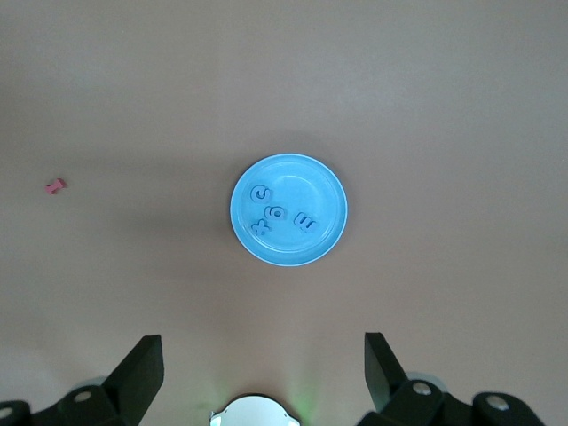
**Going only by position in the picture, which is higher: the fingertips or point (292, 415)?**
The fingertips.

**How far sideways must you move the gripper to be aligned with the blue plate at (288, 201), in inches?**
0.8 inches to the right.

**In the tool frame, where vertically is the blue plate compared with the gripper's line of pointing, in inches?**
1.2 inches up.

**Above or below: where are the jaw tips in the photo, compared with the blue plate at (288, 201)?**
Below.

